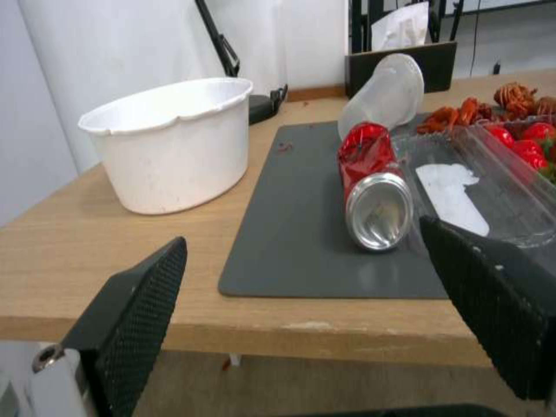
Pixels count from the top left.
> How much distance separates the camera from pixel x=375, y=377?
101.7 cm.
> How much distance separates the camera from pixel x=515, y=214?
24.9 cm.
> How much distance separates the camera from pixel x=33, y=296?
27.2 cm.
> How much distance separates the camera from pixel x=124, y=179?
33.7 cm.
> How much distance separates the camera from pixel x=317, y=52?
71.3 cm.
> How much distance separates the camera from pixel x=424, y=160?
36.0 cm.
